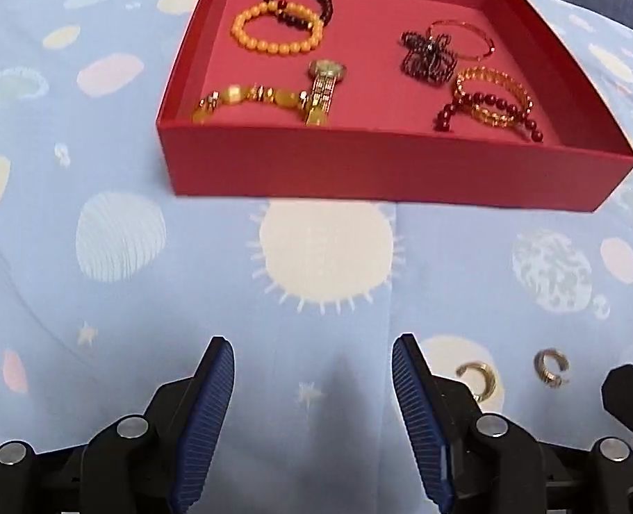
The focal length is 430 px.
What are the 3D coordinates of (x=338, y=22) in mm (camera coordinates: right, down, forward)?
(17, -177, 289)

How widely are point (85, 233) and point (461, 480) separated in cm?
18.3

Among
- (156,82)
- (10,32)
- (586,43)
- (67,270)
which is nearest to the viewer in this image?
(67,270)

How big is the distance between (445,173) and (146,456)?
166 mm

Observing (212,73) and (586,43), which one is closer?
(212,73)

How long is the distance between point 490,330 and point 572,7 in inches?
19.02

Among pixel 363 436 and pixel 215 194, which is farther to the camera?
pixel 215 194

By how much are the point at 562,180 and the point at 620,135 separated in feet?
0.177

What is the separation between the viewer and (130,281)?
0.564ft

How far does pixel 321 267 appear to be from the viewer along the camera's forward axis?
0.186m

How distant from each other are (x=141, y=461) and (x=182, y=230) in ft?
0.423

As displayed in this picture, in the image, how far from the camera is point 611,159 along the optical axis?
0.177 metres

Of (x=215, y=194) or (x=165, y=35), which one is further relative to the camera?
(x=165, y=35)

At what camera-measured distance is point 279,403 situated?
155 mm

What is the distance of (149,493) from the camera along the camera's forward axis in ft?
0.215

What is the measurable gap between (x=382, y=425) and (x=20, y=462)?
0.126 meters

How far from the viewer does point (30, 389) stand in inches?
5.56

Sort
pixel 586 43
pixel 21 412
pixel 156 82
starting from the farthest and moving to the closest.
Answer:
pixel 586 43, pixel 156 82, pixel 21 412

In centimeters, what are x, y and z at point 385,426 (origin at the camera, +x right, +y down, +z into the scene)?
(2.6, 6.6, 15.4)

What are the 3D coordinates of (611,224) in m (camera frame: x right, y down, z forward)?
(0.184, -0.018, 0.219)

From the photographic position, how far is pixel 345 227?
19.8 centimetres

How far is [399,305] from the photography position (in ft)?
0.594

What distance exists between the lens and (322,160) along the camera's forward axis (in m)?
0.177
